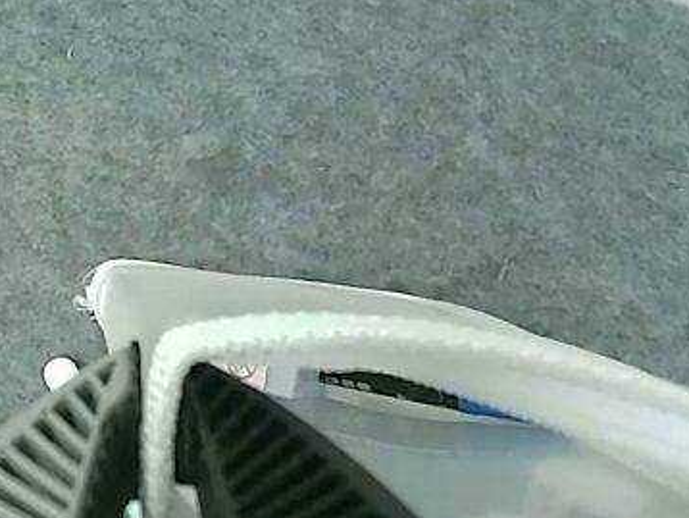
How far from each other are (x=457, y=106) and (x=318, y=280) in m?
0.113

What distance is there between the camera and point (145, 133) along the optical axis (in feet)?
1.152

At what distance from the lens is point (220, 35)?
383 mm

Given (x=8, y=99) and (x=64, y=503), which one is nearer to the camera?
(x=64, y=503)

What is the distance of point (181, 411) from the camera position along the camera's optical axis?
0.412 feet

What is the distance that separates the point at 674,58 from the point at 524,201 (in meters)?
0.120

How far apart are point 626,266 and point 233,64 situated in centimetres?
19.1

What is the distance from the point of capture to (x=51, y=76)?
13.75 inches

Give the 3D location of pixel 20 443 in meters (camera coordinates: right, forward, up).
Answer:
(-0.042, 0.109, -0.024)

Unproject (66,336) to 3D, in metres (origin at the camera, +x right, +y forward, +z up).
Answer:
(-0.101, 0.305, -0.028)

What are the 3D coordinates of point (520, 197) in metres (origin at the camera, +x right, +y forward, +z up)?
(0.076, 0.393, 0.027)

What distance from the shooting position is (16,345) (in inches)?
11.76

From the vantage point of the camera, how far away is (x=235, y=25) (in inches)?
15.28

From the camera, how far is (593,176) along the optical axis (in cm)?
40.8

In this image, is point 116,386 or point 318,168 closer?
point 116,386

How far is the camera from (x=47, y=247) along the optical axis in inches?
12.50

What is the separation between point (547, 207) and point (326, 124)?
10.4 cm

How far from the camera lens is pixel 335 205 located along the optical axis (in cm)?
36.4

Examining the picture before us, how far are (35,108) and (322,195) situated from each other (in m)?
0.122

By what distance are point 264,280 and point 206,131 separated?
95 mm

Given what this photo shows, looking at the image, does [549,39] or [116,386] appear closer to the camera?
[116,386]
